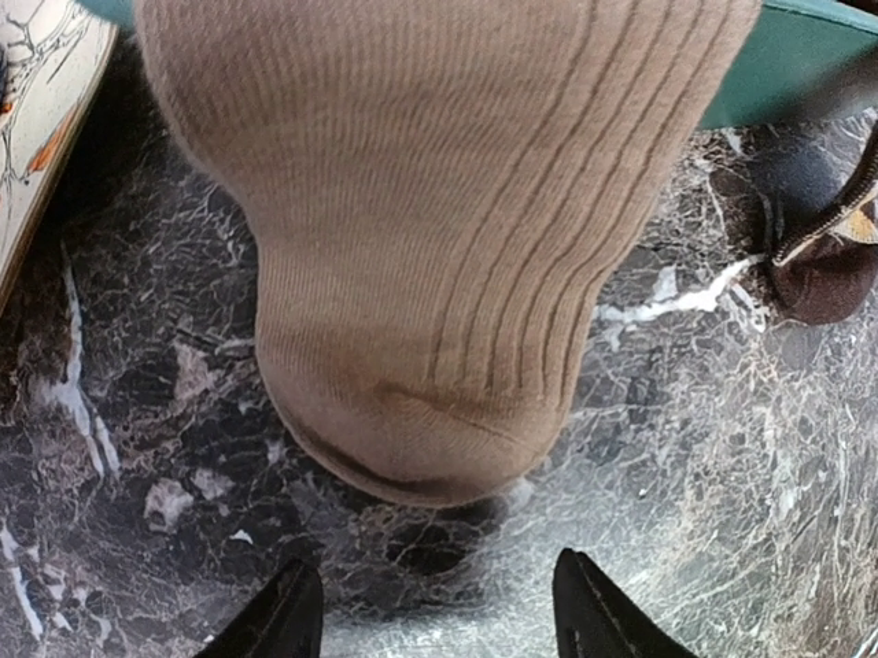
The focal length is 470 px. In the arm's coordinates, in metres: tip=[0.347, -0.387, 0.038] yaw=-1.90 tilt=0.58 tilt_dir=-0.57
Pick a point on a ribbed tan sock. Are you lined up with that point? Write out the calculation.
Ribbed tan sock: at (443, 167)
Going straight down, the gripper lands at: (425, 550)
Error right in the image ≈ -0.004 m
Error up in the image ≈ 0.074 m
Image right, in the arm's axes = (cos(yaw), sin(yaw)) = (cos(-1.90), sin(-1.90)) = (-0.323, -0.946)
Image up, in the arm's axes = (-sin(yaw), cos(yaw)) = (0.946, -0.323)
Move = error right × image right + error up × image up = -0.004 × (-0.323, -0.946) + 0.074 × (0.946, -0.323) = (0.071, -0.020) m
Goal = tip + move = (0.347, -0.387) + (0.071, -0.020) = (0.418, -0.407) m
Distance to move = √(0.071² + (-0.020)²) = 0.074 m
Lined up (within 0.02 m)? 0.074 ≥ 0.02, so no
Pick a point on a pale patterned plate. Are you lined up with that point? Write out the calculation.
Pale patterned plate: at (59, 71)
Going straight down, the gripper lands at: (425, 550)
Error right in the image ≈ -0.118 m
Error up in the image ≈ 0.138 m
Image right, in the arm's axes = (cos(yaw), sin(yaw)) = (cos(-1.90), sin(-1.90)) = (-0.323, -0.946)
Image up, in the arm's axes = (-sin(yaw), cos(yaw)) = (0.946, -0.323)
Move = error right × image right + error up × image up = -0.118 × (-0.323, -0.946) + 0.138 × (0.946, -0.323) = (0.169, 0.067) m
Goal = tip + move = (0.347, -0.387) + (0.169, 0.067) = (0.516, -0.320) m
Distance to move = √(0.169² + 0.067²) = 0.182 m
Lined up (within 0.02 m)? 0.182 ≥ 0.02, so no
